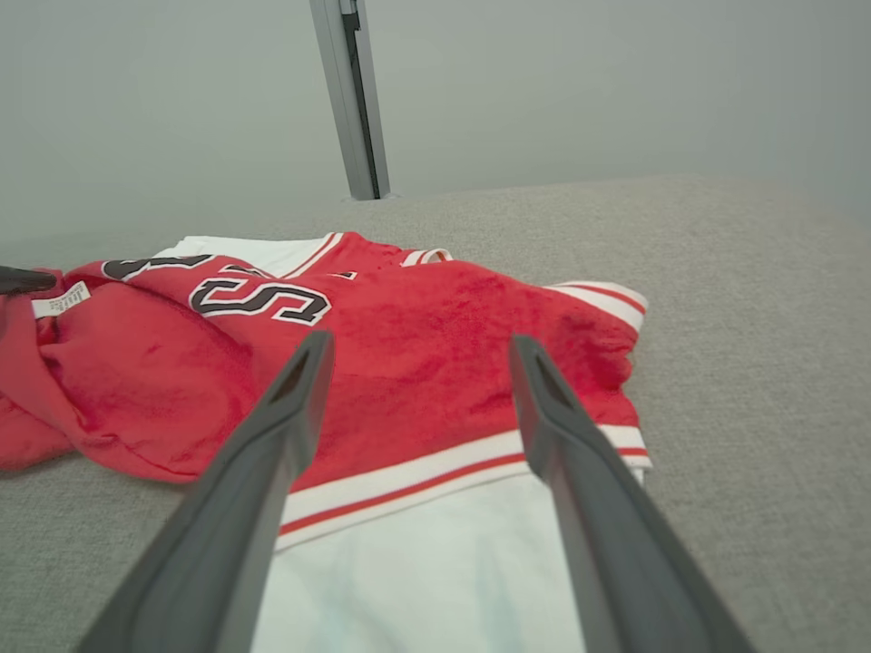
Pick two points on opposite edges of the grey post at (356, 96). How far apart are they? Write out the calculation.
Actual size ≈ 6.6 cm
Endpoints: (330, 102), (377, 92)
Size in pixels = √((377 - 330)² + (102 - 92)²) = 48 px
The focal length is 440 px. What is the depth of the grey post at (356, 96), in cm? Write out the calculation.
Distance from the camera = focal length × actual size / size in pixels = 440 × 6.6 / 48 = 60.5 cm
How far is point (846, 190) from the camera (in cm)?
64.8
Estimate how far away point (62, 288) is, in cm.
25.8
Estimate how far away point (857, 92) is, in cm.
56.4
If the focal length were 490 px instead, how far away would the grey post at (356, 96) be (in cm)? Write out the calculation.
Distance from the camera = focal length × actual size / size in pixels = 490 × 6.6 / 48 = 67.4 cm
